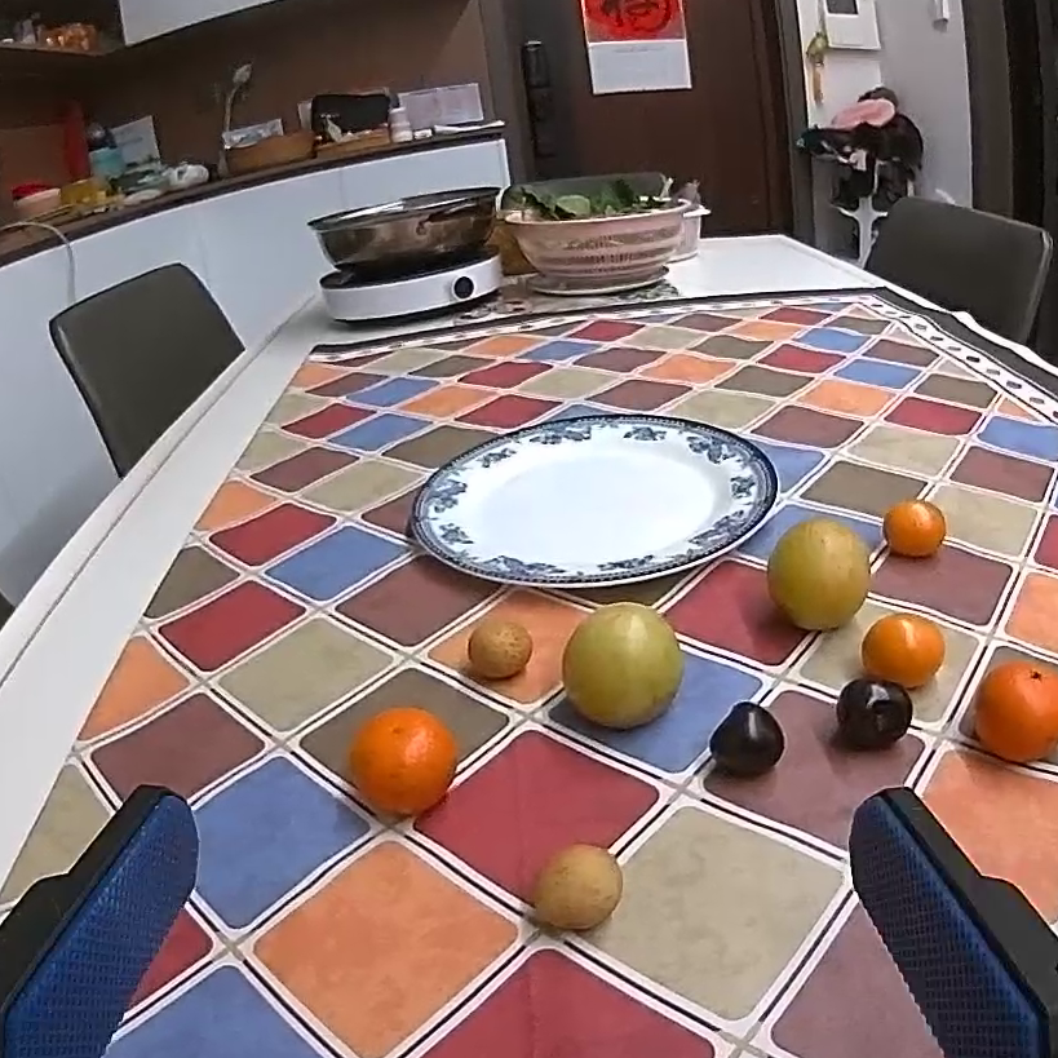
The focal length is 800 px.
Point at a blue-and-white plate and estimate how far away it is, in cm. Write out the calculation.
Position in the image: (607, 497)
Edge pixels: (411, 516), (776, 485)
Span in pixels = √((776 - 411)² + (516 - 485)²) = 366 px
Physical span ≈ 21.7 cm
Distance from the camera = focal length · physical span / span in pixels = 800 · 21.7 / 366 = 47.4 cm
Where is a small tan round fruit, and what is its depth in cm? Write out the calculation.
Position in the image: (579, 888)
Edge pixels: (532, 888), (622, 888)
Span in pixels = 622 - 532 = 90 px
Physical span ≈ 2.8 cm
Distance from the camera = focal length · physical span / span in pixels = 800 · 2.8 / 90 = 24.9 cm
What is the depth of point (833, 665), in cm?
32.8
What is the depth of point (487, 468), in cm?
52.8
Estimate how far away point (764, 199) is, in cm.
241.6
